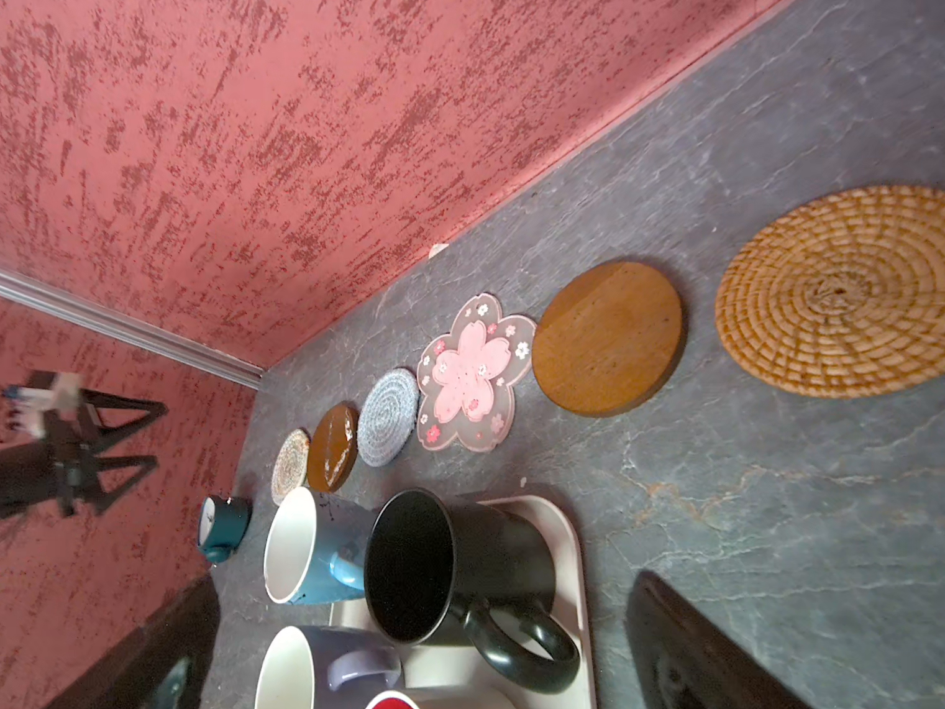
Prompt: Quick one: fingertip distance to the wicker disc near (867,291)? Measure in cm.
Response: The gap is 26.1 centimetres.

